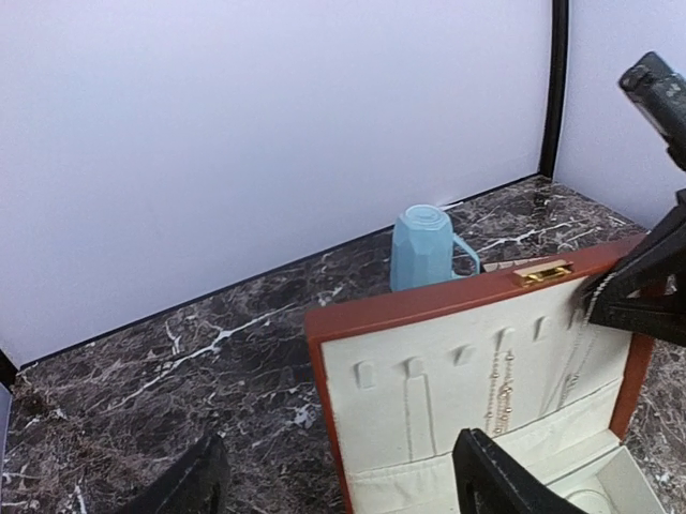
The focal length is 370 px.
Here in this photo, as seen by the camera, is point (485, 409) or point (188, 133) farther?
point (188, 133)

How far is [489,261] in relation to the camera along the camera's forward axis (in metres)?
0.52

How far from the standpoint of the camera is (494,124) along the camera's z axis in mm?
656

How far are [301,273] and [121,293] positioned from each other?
10.73 inches

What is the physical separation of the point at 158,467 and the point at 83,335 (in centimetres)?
28.8

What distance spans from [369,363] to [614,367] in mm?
193

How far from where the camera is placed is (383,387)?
179mm

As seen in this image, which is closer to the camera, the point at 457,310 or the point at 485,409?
the point at 457,310

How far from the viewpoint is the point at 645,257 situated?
13.7cm

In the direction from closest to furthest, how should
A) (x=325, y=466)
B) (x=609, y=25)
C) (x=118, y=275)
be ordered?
(x=325, y=466) < (x=118, y=275) < (x=609, y=25)

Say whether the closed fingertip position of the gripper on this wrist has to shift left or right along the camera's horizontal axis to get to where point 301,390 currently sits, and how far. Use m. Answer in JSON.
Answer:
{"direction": "left", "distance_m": 0.037}

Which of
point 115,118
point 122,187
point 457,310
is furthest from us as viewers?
point 122,187

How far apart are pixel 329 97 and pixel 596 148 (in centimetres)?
61.7

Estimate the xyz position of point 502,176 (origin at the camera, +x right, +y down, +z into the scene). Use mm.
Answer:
(368, -181, 736)

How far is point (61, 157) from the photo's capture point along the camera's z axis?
35.6 centimetres

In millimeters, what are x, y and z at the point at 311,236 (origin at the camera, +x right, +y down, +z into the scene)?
(-36, -36, 585)

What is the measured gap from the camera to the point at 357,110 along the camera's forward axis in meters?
0.52

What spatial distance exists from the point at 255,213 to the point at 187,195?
4.14 inches

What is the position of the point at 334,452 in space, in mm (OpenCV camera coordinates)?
(1, 107, 185)

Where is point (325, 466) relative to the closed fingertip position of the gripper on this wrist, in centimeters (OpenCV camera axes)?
(-1.0, 13.7, 20.9)

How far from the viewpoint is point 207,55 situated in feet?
1.26

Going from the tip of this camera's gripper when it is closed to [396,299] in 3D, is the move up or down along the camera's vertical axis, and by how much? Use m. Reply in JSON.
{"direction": "up", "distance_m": 0.035}

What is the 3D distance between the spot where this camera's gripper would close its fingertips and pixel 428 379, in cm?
10.1

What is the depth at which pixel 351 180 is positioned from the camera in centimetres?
57.0

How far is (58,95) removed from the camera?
1.047 ft

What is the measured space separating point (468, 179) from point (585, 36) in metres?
0.44

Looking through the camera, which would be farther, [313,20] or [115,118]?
[313,20]
